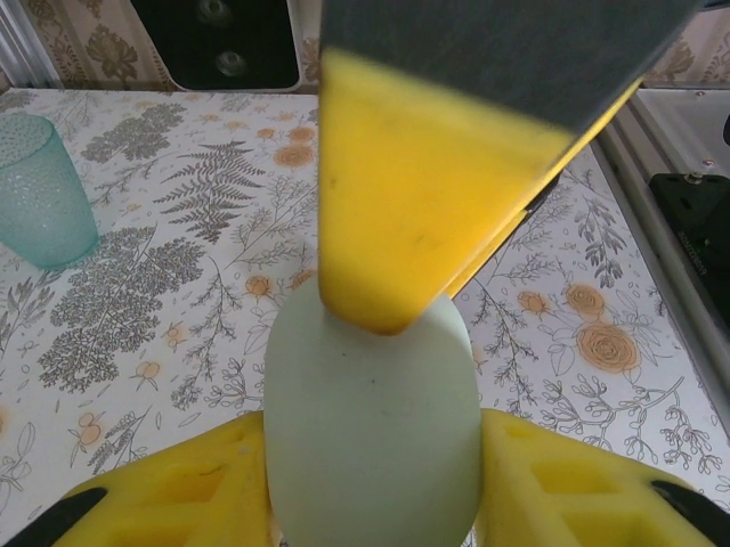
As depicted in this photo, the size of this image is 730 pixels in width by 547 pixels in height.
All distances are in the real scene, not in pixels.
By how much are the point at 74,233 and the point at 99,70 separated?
1.286 ft

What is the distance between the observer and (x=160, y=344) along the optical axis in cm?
30.1

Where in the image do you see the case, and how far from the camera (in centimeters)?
[371,399], 7.7 centimeters

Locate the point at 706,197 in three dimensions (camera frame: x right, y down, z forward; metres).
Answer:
(0.298, -0.067, 0.387)

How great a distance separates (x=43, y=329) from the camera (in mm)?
310

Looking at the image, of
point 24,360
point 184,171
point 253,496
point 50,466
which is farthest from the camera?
point 184,171

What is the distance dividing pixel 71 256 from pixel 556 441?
0.383 metres

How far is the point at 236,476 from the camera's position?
66mm

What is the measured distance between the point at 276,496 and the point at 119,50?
0.684 metres

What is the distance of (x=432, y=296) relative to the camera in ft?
0.219

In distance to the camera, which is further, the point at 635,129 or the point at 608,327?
the point at 635,129

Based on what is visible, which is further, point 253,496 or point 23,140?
point 23,140

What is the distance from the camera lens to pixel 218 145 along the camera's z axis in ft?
1.542

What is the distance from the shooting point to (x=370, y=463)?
7.5 centimetres

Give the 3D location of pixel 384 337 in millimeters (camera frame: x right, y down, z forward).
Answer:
(3, 11, 80)

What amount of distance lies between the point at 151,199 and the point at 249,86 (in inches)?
12.07

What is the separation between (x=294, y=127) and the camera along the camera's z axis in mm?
492

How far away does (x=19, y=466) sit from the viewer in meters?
0.247
